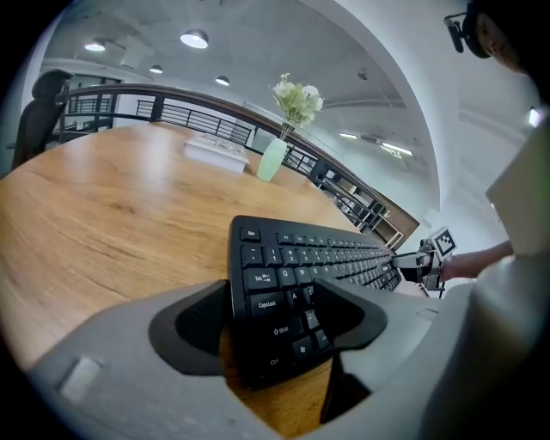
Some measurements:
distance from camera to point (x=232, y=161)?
Roughly 0.315 m
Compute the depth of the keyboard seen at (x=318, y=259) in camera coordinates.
Roughly 0.119 m
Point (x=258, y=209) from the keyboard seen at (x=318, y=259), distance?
Roughly 0.152 m
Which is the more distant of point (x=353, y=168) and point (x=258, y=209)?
Point (x=353, y=168)
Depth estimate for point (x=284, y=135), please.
Roughly 0.340 m
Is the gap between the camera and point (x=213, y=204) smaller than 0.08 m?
No
